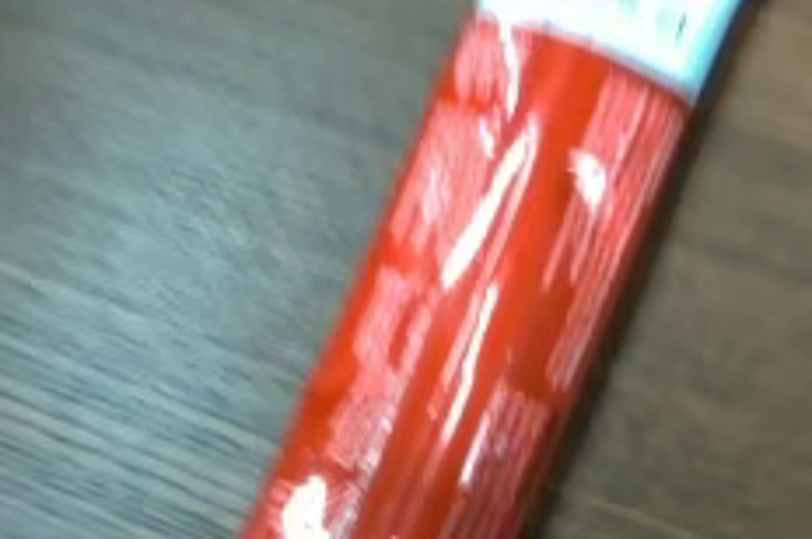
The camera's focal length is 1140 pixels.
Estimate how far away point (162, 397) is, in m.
0.14
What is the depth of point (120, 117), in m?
0.15
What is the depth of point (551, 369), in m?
0.13
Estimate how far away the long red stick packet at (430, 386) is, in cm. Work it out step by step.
Actual size ≈ 2.9 cm
Edge pixels: (330, 339), (561, 449)
Size in the image = √((561 − 330)² + (449 − 339)²) = 256 px
Distance from the camera = focal length × actual size ÷ size in the image = 1140 × 2.9 ÷ 256 = 12.9 cm
